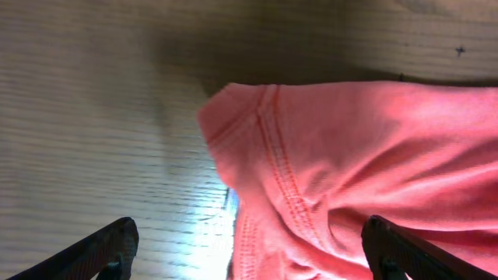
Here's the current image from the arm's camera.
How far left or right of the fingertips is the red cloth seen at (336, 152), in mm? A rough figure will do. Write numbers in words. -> forty-nine millimetres right
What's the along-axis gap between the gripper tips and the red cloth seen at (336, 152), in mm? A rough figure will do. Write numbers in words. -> fifty-three millimetres
